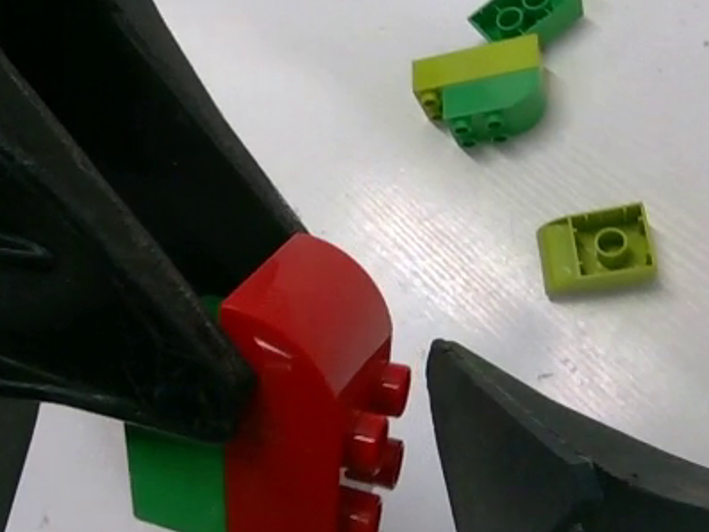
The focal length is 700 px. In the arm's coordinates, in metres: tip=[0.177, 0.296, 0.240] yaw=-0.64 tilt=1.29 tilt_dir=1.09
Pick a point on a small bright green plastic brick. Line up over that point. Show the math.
Small bright green plastic brick: at (602, 249)
Spot straight below the gripper: (231, 356)
Error right in the picture ≈ 0.071 m
Error up in the picture ≈ 0.089 m
Picture right, in the arm's axes = (cos(yaw), sin(yaw)) = (cos(-0.64), sin(-0.64)) = (0.802, -0.597)
Picture up, in the arm's axes = (-sin(yaw), cos(yaw)) = (0.597, 0.802)
Move = error right · picture right + error up · picture up = 0.071 · (0.802, -0.597) + 0.089 · (0.597, 0.802) = (0.110, 0.029) m
Target = tip + move = (0.177, 0.296) + (0.110, 0.029) = (0.287, 0.325) m
Distance to move = √(0.110² + 0.029²) = 0.114 m
Lined up before moving (within 0.02 m)? 0.114 ≥ 0.02, so no
